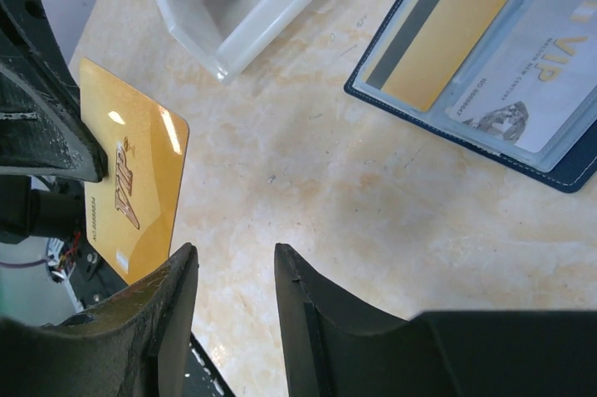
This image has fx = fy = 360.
Q: Which way is the card holder @ [477, 67] from the gripper, left or right?
A: Right
Q: What depth does the camera see the card holder @ [477, 67] at in cm?
A: Around 21.7 centimeters
Q: To grab the gold credit card @ [441, 26], do I steer left or right?
A: Right
